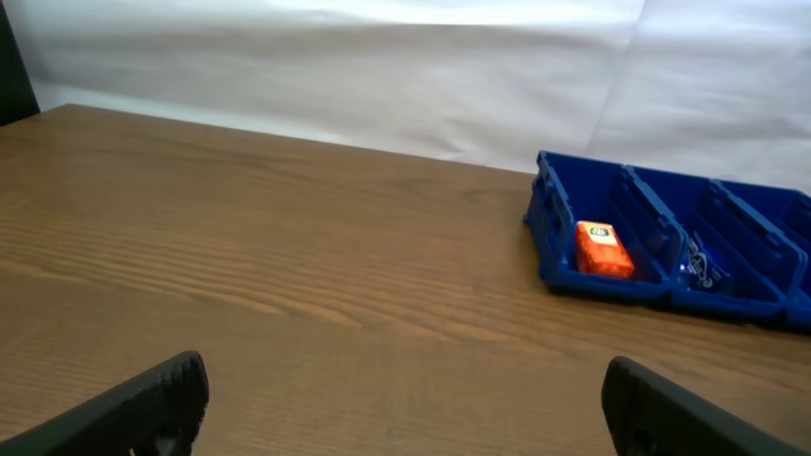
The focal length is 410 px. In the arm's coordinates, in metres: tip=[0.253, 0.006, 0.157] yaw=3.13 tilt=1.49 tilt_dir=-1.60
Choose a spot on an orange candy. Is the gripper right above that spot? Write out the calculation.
Orange candy: at (603, 259)
Going straight down, the gripper lands: below the image
Offset right in the image ≈ 0.188 m
Offset up in the image ≈ 0.245 m
Image right, in the arm's axes = (cos(yaw), sin(yaw)) = (cos(3.13), sin(3.13)) = (-1.000, 0.012)
Image up, in the arm's axes = (-sin(yaw), cos(yaw)) = (-0.012, -1.000)
Move = offset right × image right + offset up × image up = 0.188 × (-1.000, 0.012) + 0.245 × (-0.012, -1.000) = (-0.191, -0.243) m
Target = tip + move = (0.253, 0.006) + (-0.191, -0.243) = (0.062, -0.237) m
Distance to move = √((-0.191)² + (-0.243)²) = 0.309 m
Lined up (within 0.02 m)? 0.309 ≥ 0.02, so no
